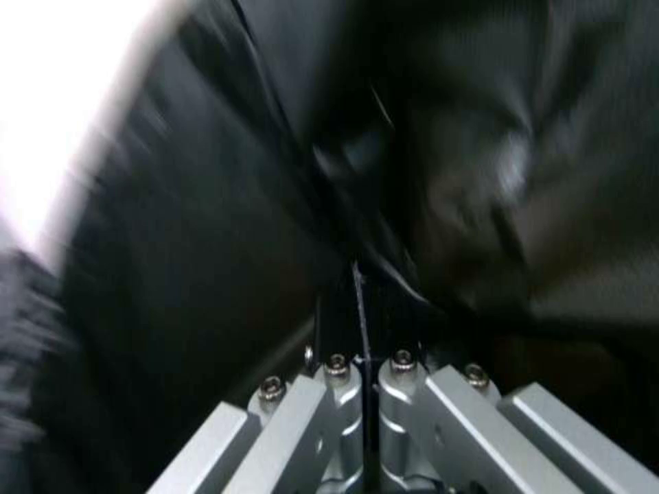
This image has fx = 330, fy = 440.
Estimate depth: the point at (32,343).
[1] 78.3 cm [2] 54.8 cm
2
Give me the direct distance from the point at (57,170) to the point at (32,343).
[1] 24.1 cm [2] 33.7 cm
1
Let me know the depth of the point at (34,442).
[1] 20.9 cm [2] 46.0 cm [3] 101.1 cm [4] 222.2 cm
2
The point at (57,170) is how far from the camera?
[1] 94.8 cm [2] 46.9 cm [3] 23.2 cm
2
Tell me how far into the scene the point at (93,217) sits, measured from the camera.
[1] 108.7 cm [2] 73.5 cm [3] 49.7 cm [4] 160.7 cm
3
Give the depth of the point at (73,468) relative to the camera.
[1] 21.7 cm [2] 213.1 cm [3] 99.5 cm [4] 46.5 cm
4
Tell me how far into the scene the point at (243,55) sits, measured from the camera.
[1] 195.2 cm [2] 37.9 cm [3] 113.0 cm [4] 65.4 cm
2
